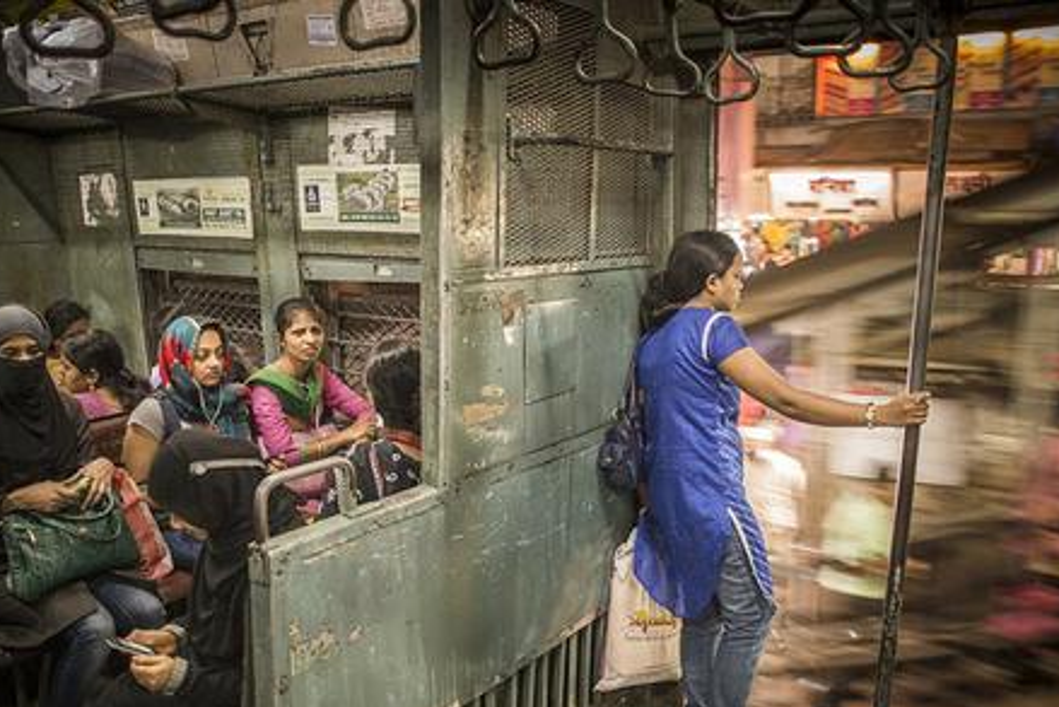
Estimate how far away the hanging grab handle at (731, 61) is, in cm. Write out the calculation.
Edge pixels: (729, 28), (729, 106)
Real size ≈ 22.5 cm
Size in pixels = 106 − 28 = 78 px
Focal length ≈ 900 px
Depth = focal length × real size / size in pixels = 900 × 22.5 / 78 = 259.6 cm
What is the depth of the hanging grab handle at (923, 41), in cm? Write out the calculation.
Edge pixels: (934, 0), (899, 93)
Real size ≈ 29.9 cm
Size in pixels = √((934 − 899)² + (93 − 0)²) = 99 px
Depth = focal length × real size / size in pixels = 900 × 29.9 / 99 = 271.8 cm
